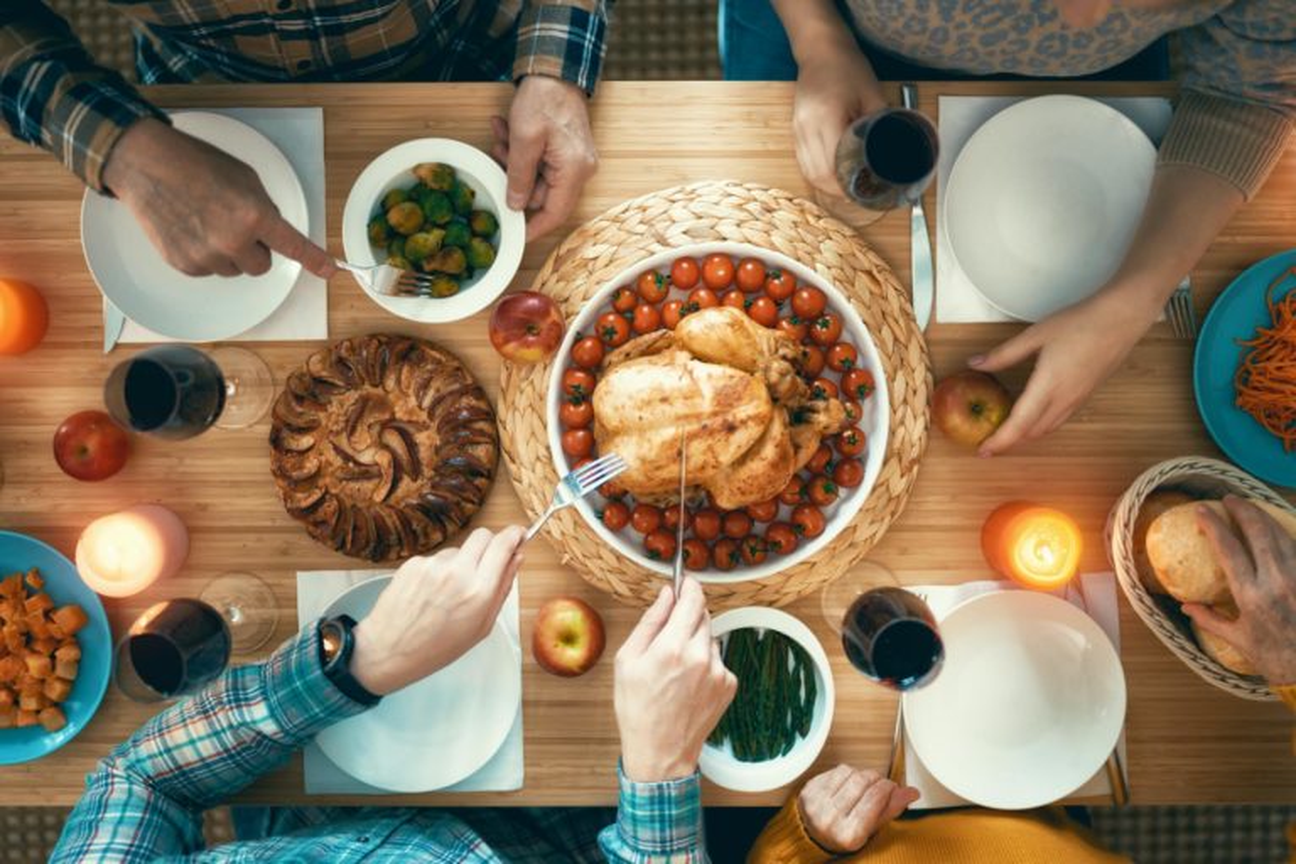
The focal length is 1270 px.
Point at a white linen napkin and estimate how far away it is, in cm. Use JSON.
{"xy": [954, 144], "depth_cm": 134.1}
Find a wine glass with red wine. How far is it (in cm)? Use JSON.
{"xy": [883, 628], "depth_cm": 119.6}
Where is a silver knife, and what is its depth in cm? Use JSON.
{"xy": [918, 242], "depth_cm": 133.9}
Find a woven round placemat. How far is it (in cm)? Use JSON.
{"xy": [763, 232], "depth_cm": 130.2}
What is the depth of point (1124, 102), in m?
1.341
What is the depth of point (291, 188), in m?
1.318
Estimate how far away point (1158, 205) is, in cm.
128.0
